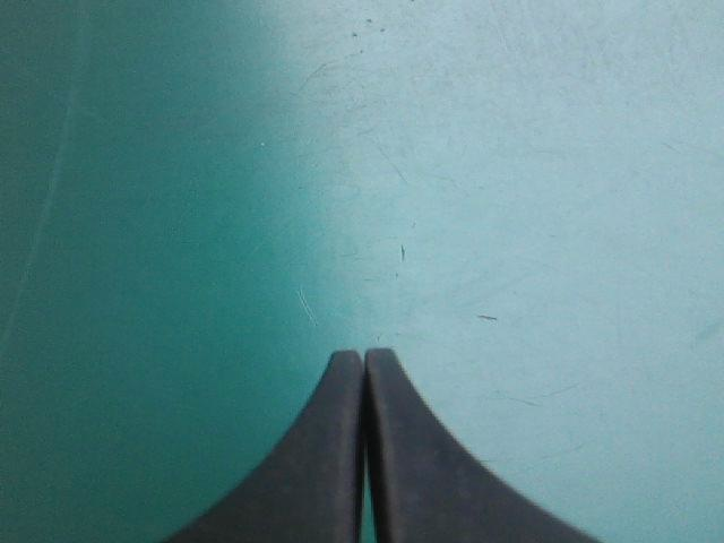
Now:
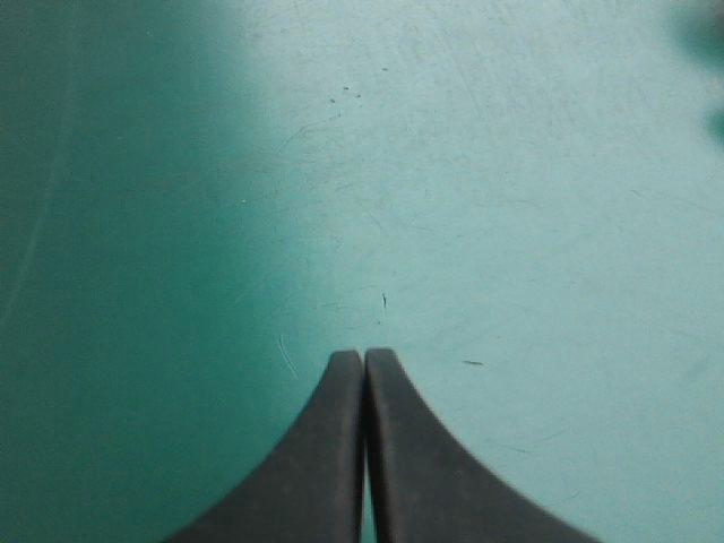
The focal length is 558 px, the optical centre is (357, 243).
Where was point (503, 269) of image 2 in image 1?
[524, 224]
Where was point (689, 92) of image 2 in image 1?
out of view
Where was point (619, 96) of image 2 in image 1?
[660, 37]
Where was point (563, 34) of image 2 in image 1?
out of view
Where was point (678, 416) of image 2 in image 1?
[686, 376]
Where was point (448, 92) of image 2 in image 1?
[478, 27]
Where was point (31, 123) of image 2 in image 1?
[42, 53]
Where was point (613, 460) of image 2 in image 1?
[618, 415]
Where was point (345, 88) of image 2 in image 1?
[368, 20]
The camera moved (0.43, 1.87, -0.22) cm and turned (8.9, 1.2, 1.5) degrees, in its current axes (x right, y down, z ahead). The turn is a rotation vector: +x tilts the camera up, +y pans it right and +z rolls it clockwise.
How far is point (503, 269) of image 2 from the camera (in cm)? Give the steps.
In image 1: (524, 224)
Lens distortion: small
Without the rotation = (524, 224) rotated by (-8.9, -1.2, -1.5) degrees = (513, 307)
Shift in y = 307 − 269 = 38 px
Pixels from centre = 307 − 243 = 64 px
Depth = (focal length × move down − pixels from centre × move ahead) ÷ shift = (558 × 1.87 − 64 × (-0.22)) ÷ 38 = (1043.46 − (-14.08)) ÷ 38 = 1057.54 ÷ 38 = 27.8 cm
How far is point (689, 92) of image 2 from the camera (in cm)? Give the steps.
In image 1: out of view, so can't triangulate
Depth ≈ 33.5 cm
